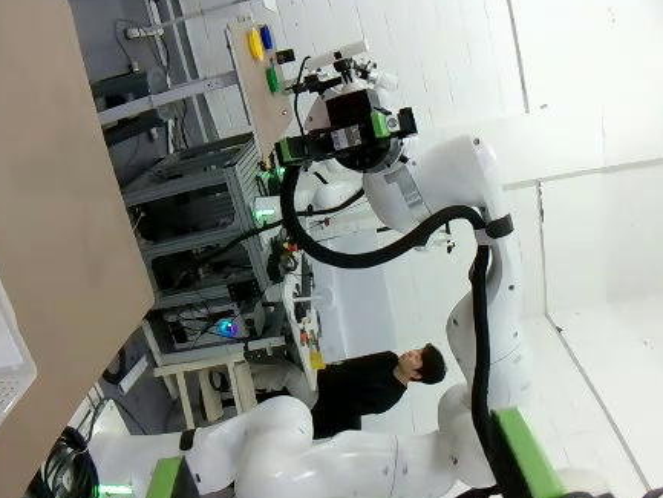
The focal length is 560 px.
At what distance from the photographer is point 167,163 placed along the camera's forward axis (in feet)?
8.561

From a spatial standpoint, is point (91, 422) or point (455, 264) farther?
point (455, 264)

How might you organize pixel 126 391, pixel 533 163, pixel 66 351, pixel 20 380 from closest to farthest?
pixel 20 380, pixel 66 351, pixel 126 391, pixel 533 163

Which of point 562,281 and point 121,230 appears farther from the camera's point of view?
point 562,281

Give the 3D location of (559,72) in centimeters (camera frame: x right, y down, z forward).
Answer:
(137.6, -107.7, 306.0)

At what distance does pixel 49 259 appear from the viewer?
700 mm

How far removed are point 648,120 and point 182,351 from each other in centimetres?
305.6

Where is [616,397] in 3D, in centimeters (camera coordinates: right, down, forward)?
(148.5, 74.5, 255.0)

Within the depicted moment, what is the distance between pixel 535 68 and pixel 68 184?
9.813 feet

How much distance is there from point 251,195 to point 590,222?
222.7 centimetres

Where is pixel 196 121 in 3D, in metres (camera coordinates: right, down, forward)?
(-0.868, -0.834, 3.476)

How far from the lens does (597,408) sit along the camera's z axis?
8.403 ft

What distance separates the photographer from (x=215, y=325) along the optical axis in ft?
8.624

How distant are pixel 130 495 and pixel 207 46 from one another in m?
3.086

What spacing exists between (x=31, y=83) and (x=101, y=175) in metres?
0.226

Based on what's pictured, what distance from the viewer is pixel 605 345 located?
9.865ft

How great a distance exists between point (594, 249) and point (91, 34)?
10.521 feet

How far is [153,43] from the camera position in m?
3.046

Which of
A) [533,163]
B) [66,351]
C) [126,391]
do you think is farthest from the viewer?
[533,163]

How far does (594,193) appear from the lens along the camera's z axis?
3.261 m

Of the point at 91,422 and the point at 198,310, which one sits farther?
the point at 198,310

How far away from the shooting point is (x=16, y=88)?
651 millimetres

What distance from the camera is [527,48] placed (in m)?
3.043
